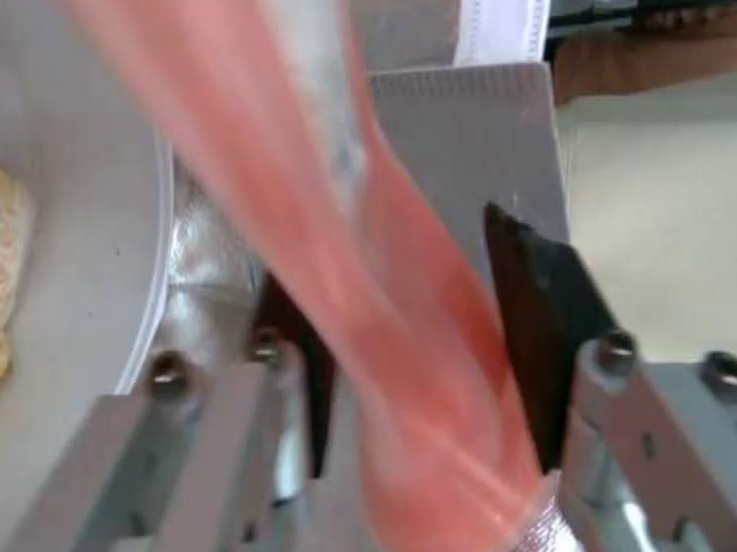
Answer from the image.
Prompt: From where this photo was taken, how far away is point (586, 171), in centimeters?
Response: 65 centimeters

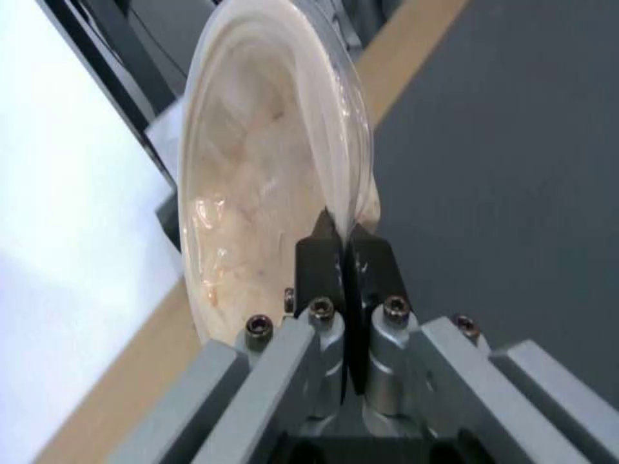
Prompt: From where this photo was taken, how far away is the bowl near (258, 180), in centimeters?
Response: 20 centimeters

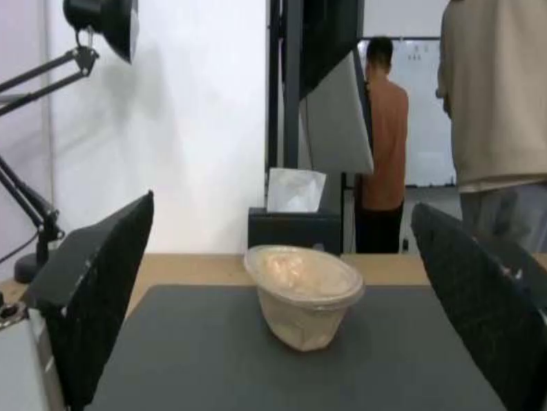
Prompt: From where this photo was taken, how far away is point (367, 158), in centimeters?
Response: 195 centimeters

